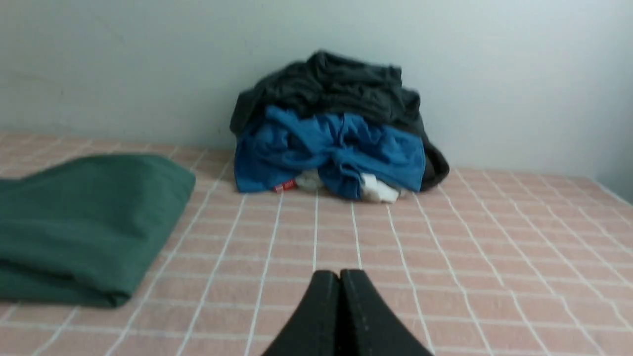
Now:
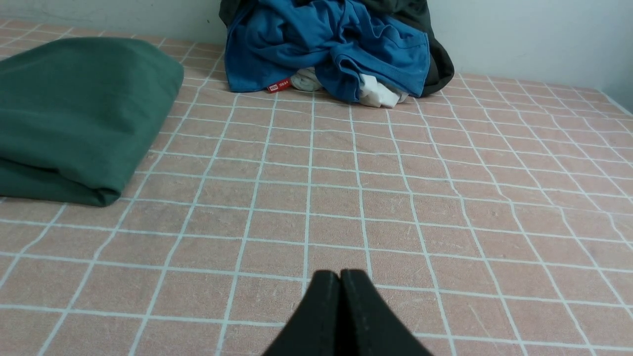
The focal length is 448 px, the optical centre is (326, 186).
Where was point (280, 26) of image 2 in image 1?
[285, 137]
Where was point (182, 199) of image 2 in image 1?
[190, 298]
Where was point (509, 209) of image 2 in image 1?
[512, 300]
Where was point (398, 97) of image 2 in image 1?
[398, 193]
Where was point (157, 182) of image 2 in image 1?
[166, 283]
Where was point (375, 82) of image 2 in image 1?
[375, 180]
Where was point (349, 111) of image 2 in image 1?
[351, 207]
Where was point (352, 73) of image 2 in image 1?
[353, 174]
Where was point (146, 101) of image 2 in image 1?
[160, 206]
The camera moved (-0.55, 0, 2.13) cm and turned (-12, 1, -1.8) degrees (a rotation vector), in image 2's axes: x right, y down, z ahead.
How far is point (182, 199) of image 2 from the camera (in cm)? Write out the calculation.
Match in image 1: (190, 298)
Lens distortion: small
Corrected for the turn = (190, 298) rotated by (12, -1, 1.8) degrees = (183, 198)
Parallax in x = 183 − 182 = 1 px, too small to triangulate
Depth by eye ≈ 38.0 cm
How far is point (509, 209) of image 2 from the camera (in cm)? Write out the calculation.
Match in image 1: (512, 300)
Lens distortion: small
Corrected for the turn = (512, 300) rotated by (12, -1, 1.8) degrees = (495, 209)
Parallax in x = 495 − 509 = -14 px
Pixels from centre = 495 − 326 = 169 px
Depth = (focal length × move right − pixels from centre × move ahead) ÷ parallax = (448 × (-0.55) − 169 × 2.13) ÷ (-14) = (-246.4 − 359.97) ÷ (-14) = -606.37 ÷ (-14) = 43.3 cm
